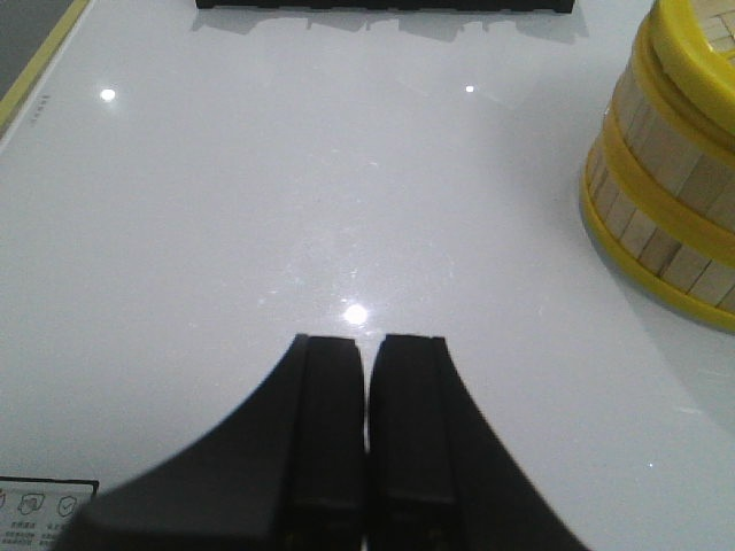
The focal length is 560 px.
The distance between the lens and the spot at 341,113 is 50.5 centimetres.
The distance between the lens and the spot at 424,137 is 48.3 centimetres.
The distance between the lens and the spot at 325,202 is 43.7 centimetres.
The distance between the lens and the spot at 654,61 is 32.4 centimetres.
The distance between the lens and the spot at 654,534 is 29.2 centimetres.
